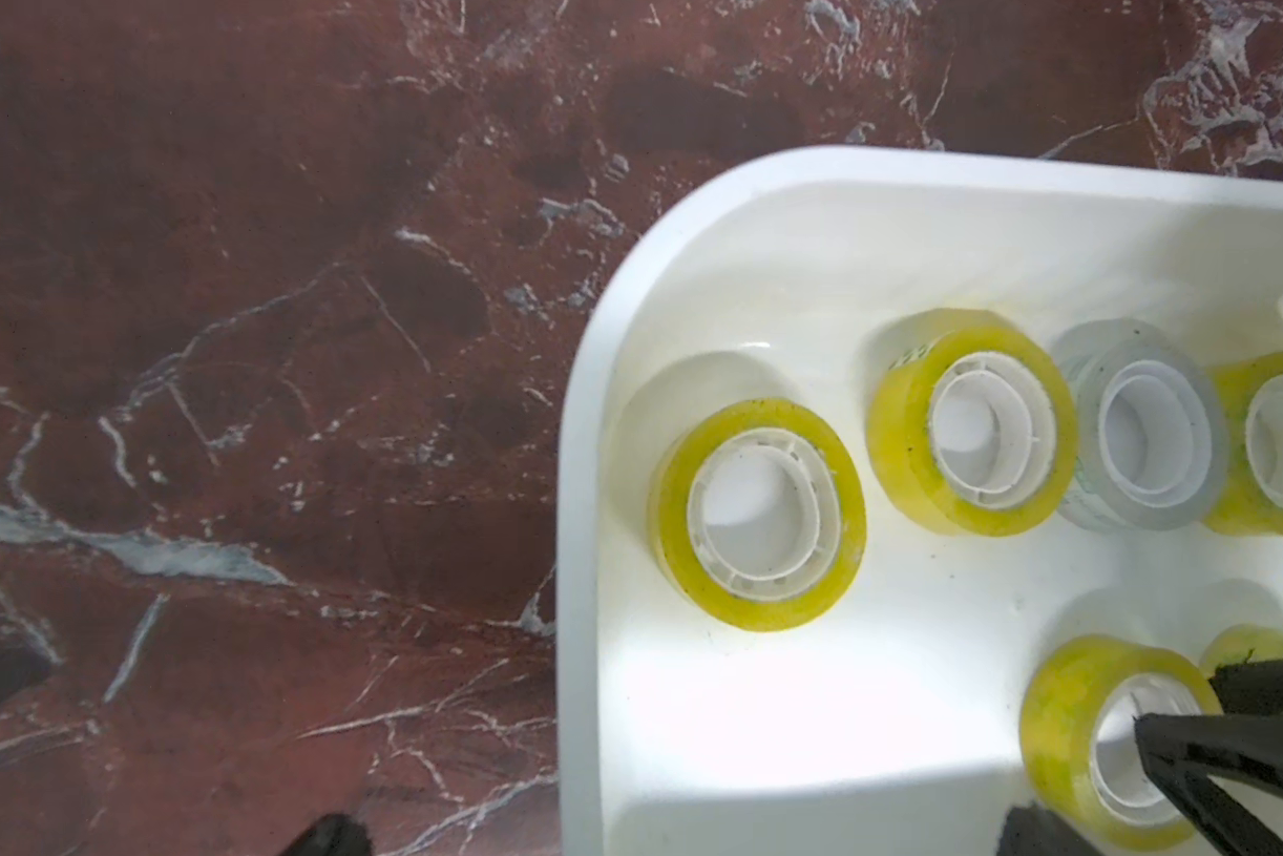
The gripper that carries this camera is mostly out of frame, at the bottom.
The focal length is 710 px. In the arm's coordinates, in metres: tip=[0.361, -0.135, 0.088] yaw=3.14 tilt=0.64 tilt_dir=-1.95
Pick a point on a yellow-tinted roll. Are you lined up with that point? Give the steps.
Yellow-tinted roll: at (990, 489)
Where the gripper would land if lowered vertically: (604, 714)
Gap right in the image ~ 0.094 m
Gap up in the image ~ 0.048 m
Image right, in the arm's axes = (cos(yaw), sin(yaw)) = (cos(3.14), sin(3.14)) = (-1.000, 0.002)
Image up, in the arm's axes = (-sin(yaw), cos(yaw)) = (-0.002, -1.000)
Move = gap right * image right + gap up * image up = 0.094 * (-1.000, 0.002) + 0.048 * (-0.002, -1.000) = (-0.094, -0.048) m
New position = tip + move = (0.361, -0.135) + (-0.094, -0.048) = (0.267, -0.183) m
Length of the move = sqrt((-0.094)**2 + (-0.048)**2) = 0.106 m
Lined up (within 0.02 m)? 0.106 >= 0.02, so no
